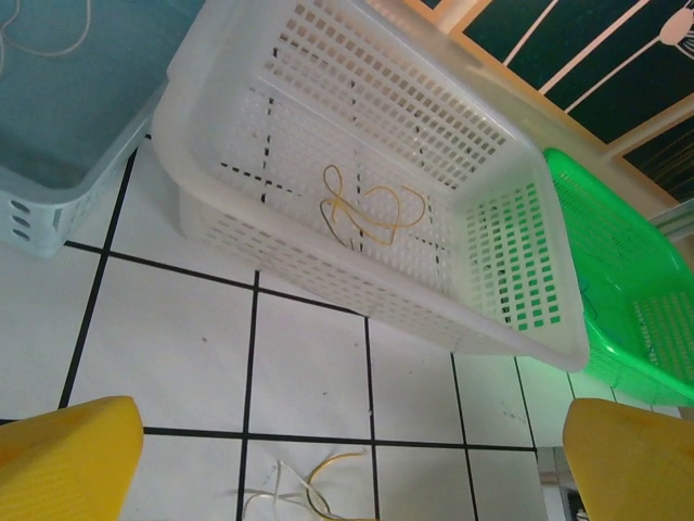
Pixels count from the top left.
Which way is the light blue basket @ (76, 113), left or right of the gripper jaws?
left

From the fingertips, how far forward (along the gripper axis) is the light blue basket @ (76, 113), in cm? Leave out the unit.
22.8

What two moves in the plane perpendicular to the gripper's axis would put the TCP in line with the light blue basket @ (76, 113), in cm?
left by 18.2, up by 3.6

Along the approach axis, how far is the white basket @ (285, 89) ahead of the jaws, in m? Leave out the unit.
0.370

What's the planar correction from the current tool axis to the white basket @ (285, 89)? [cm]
left by 6.0, up by 3.9

